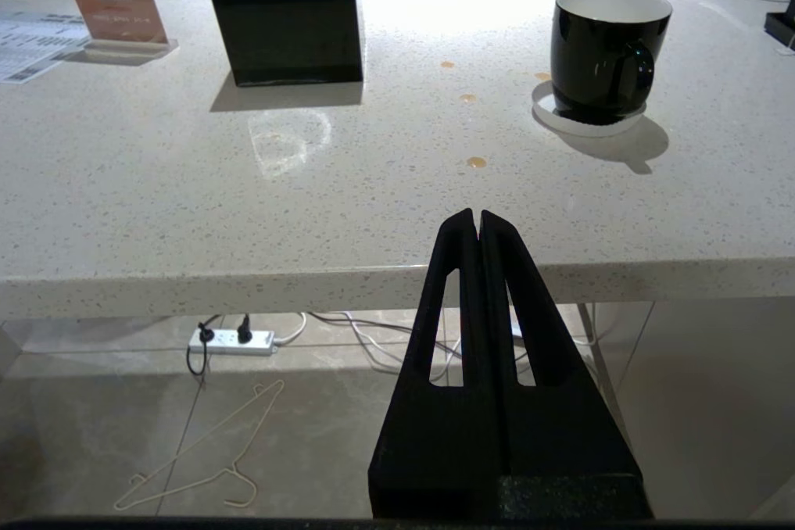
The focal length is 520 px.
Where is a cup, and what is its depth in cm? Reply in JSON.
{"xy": [610, 19], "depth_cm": 40.2}
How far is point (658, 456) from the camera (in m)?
0.952
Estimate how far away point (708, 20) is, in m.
0.655
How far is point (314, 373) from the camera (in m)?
1.279
